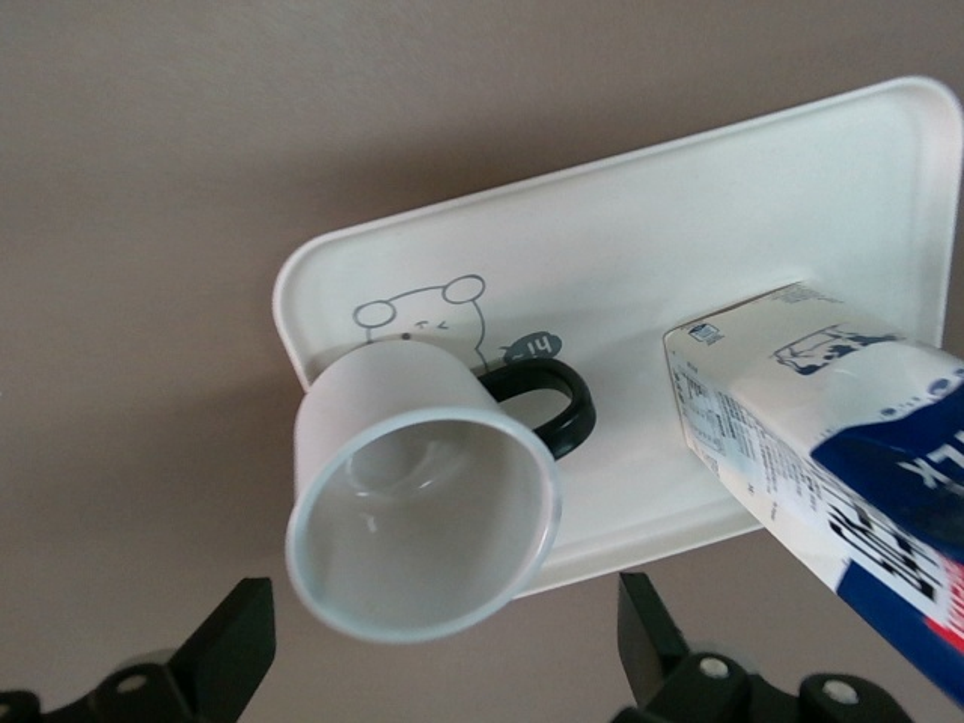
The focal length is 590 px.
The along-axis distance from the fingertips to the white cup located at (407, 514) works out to 10.8 cm.
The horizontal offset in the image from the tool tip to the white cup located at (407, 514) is 2.7 cm left.
